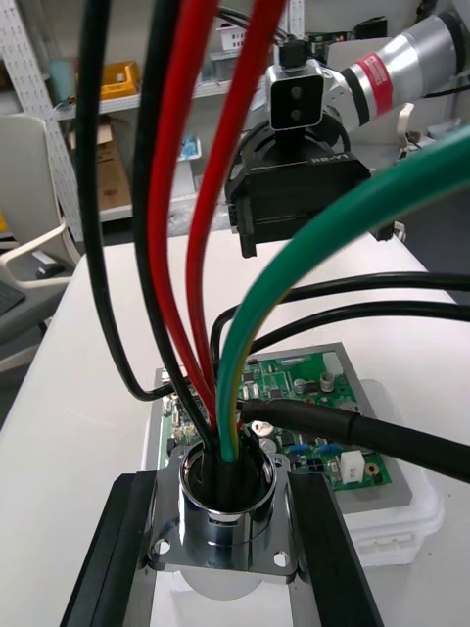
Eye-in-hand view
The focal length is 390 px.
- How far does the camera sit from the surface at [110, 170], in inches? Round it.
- 95 in
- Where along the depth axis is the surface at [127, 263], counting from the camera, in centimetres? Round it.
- 90 cm
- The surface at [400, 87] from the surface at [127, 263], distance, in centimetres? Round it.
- 65 cm
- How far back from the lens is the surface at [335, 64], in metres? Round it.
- 1.94 m
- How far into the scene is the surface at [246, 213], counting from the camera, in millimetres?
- 311 mm
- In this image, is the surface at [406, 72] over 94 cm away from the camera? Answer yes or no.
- No
